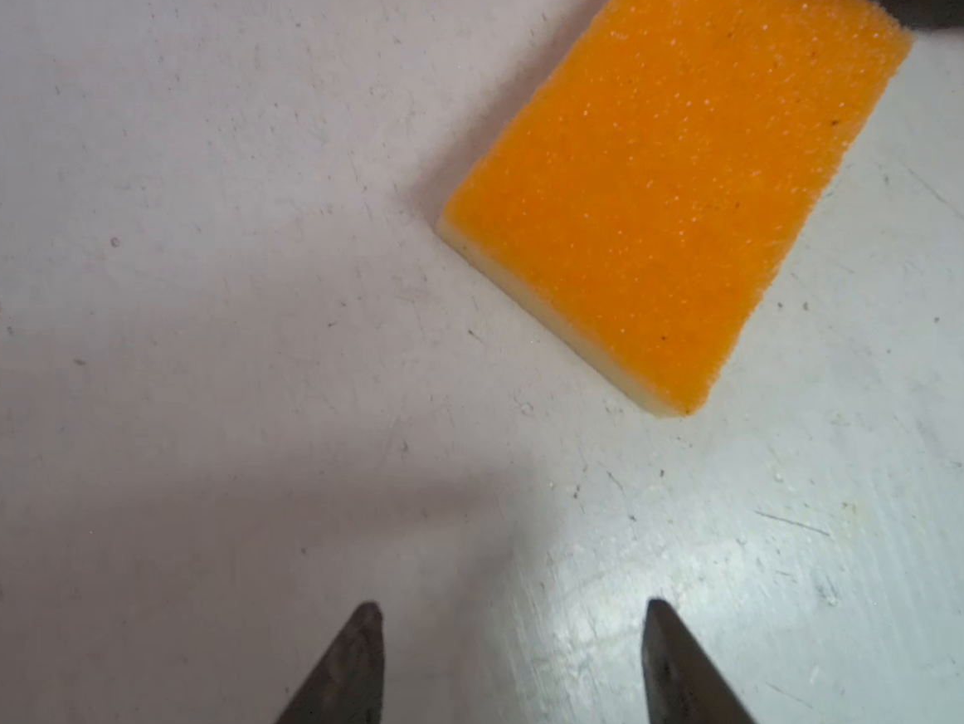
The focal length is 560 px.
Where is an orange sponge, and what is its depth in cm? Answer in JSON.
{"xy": [636, 201], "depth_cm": 13.0}
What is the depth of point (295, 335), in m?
0.127
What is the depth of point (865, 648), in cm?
14.1
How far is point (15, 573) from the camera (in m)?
0.111
